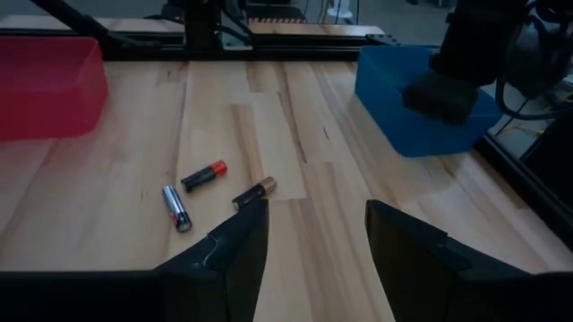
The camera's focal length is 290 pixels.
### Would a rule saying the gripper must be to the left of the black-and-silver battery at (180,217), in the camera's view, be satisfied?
no

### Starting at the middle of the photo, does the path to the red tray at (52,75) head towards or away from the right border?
away from

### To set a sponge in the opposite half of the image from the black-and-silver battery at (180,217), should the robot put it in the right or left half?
right

